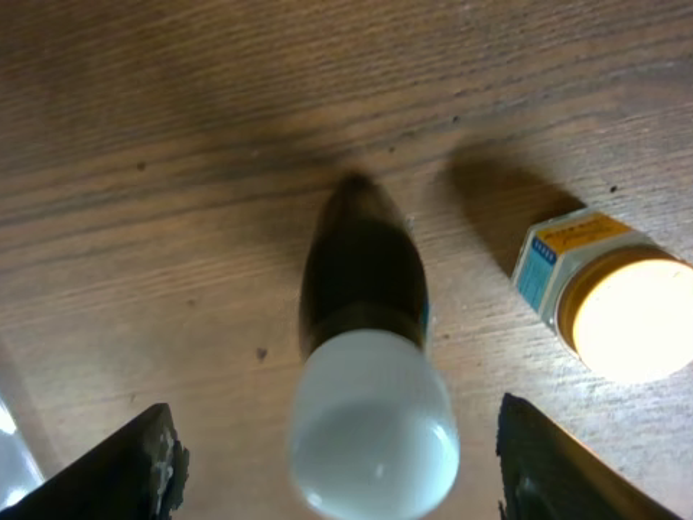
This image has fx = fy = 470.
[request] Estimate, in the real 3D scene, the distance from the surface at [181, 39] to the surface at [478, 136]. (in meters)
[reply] I'd say 0.109 meters.
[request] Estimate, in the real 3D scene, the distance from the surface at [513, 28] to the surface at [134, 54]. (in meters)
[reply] I'd say 0.129 meters.
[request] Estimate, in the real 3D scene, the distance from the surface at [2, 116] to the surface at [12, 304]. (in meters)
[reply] I'd say 0.079 meters.
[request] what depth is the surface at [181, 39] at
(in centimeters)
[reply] Maybe 15.7 centimeters.
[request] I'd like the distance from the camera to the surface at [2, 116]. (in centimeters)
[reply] Roughly 16.6 centimeters.
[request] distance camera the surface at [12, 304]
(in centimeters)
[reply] I'd estimate 19.3 centimeters.
